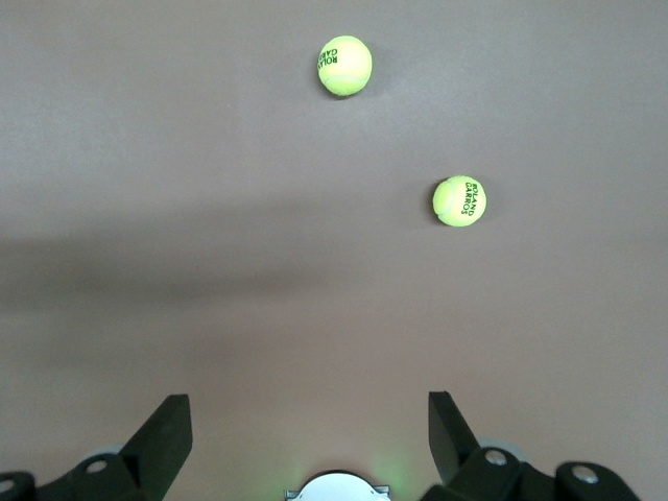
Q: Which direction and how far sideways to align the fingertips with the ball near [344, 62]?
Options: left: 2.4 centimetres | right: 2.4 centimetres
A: right: 2.4 centimetres
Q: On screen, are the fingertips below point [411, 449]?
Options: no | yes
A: no
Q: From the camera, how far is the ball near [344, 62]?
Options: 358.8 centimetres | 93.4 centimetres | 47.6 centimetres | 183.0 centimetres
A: 47.6 centimetres
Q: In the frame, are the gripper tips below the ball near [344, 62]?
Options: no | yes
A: yes
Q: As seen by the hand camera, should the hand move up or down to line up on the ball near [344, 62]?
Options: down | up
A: up
